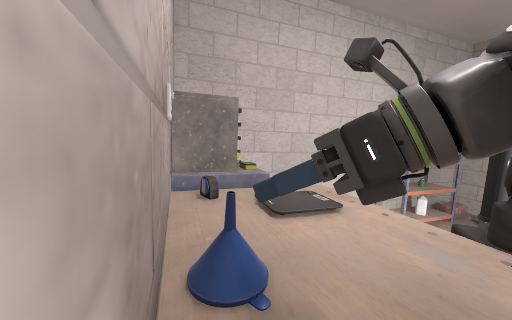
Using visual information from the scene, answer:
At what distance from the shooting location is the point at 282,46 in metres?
2.285

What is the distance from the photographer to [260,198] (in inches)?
8.74

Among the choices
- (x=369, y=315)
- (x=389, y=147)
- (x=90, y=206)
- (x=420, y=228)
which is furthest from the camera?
(x=420, y=228)

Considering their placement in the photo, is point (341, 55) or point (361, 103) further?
point (361, 103)

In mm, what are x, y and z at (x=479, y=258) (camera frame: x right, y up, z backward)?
(404, -178, -391)

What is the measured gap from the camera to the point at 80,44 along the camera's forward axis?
67mm

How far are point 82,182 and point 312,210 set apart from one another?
21.93 inches

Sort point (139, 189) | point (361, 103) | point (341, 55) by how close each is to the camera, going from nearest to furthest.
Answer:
point (139, 189) → point (341, 55) → point (361, 103)

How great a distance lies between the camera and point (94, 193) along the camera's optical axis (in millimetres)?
78

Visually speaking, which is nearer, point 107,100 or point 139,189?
point 107,100

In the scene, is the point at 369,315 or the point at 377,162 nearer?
the point at 377,162

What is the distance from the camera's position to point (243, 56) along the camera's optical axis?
215.8 centimetres

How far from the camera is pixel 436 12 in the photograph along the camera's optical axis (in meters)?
2.547

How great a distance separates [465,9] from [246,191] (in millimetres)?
3471

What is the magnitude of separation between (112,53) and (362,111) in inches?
120.49

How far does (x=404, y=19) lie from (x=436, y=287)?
3495 millimetres

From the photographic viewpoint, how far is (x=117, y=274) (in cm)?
10.7

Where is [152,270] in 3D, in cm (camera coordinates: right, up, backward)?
(-12.5, -13.4, -26.2)

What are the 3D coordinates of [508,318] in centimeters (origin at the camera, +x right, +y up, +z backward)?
(30.1, -18.9, -25.8)

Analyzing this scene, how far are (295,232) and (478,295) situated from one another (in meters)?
0.279

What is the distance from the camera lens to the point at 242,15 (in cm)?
210.7

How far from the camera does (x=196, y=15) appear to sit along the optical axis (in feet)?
6.456

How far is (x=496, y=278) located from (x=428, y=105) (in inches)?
15.20
